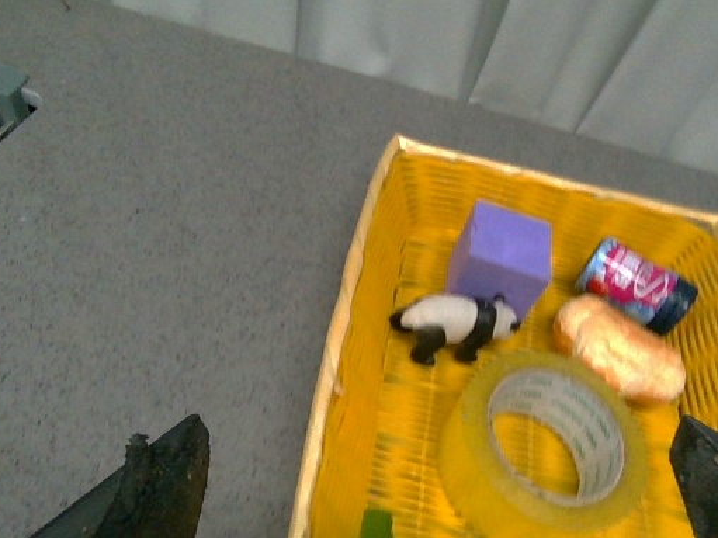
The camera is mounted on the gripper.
Looking at the frame, which way is the purple cube located at (503,247) from the tape, up or down?
a. up
b. down
a
is the robot's gripper to the right of the tape?
a. No
b. Yes
a
Looking at this photo, which direction (right or left) should the gripper shift to avoid the purple cube located at (503,247)?
a. left
b. right
a
Would going 0.5m forward take the gripper's fingertips beyond the tape?
a. Yes
b. No
a
